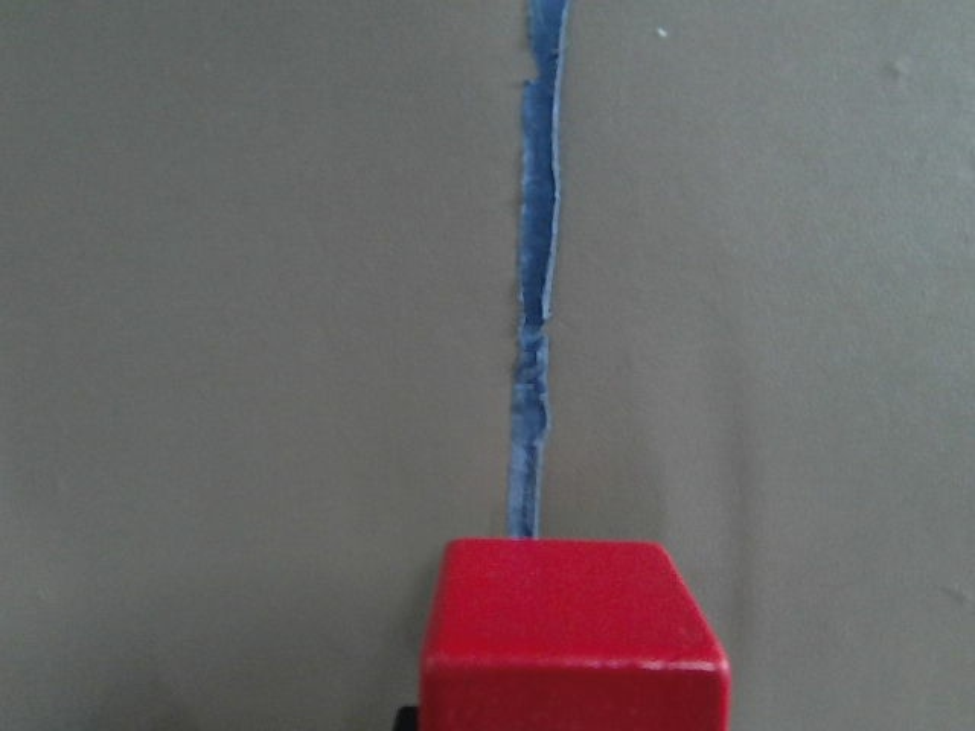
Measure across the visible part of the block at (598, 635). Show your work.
Real size: about 4.5 cm
Edges: (427, 635), (713, 635)
Size in pixels = 713 - 427 = 286 px
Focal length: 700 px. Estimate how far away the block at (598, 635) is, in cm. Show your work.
Distance from the camera = focal length * real size / size in pixels = 700 * 4.5 / 286 = 11.0 cm
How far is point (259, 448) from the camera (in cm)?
16.7
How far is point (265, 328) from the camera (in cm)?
16.4
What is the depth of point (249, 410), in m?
0.166
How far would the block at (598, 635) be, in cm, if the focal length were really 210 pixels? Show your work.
Distance from the camera = focal length * real size / size in pixels = 210 * 4.5 / 286 = 3.3 cm
